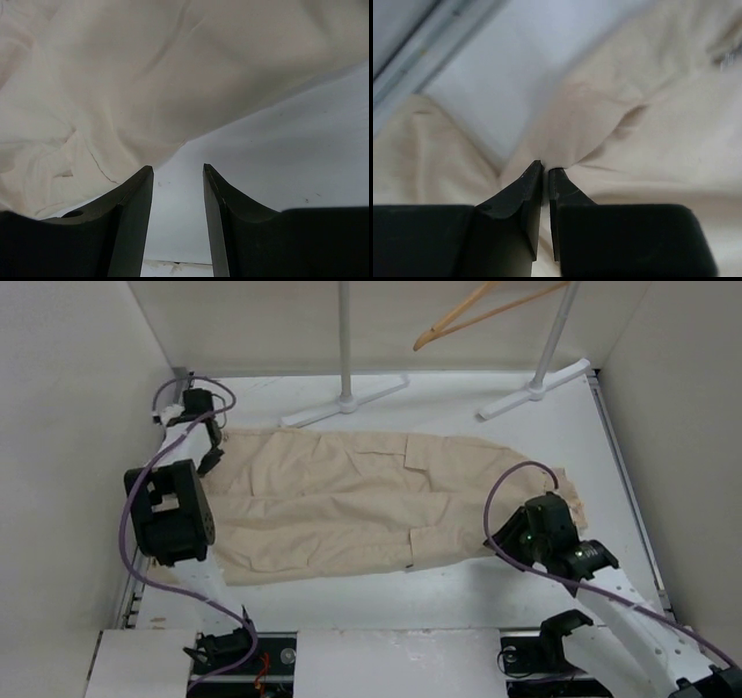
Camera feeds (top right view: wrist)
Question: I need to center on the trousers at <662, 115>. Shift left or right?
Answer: Right

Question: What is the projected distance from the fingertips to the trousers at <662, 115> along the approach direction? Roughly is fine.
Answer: Around 4 centimetres

